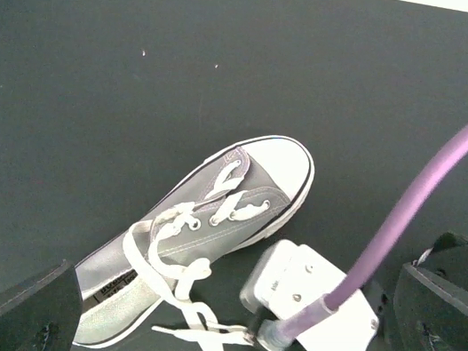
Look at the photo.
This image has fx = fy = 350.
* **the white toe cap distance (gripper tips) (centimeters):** 23.6
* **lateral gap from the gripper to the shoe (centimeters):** right by 0.4
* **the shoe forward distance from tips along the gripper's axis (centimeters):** 17.8
